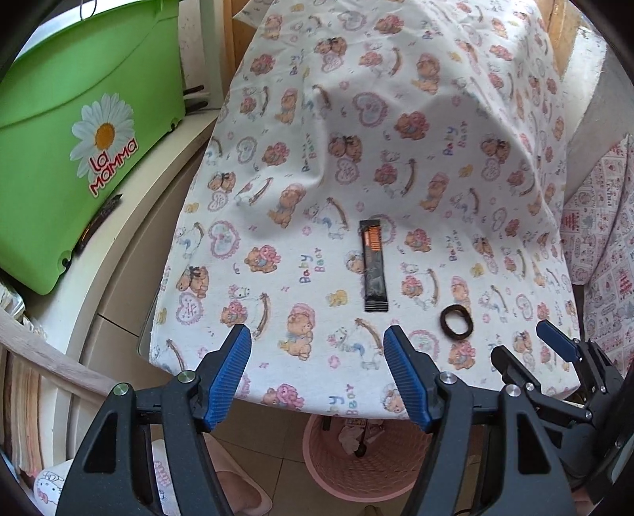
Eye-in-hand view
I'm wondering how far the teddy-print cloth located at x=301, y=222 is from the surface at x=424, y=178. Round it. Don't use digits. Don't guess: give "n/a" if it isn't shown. Fourteen centimetres
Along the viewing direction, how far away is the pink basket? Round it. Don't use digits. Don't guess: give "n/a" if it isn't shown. Forty-one centimetres
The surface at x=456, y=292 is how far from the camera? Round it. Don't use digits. Twenty-two centimetres
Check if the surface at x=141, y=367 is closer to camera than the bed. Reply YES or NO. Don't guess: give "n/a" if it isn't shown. n/a
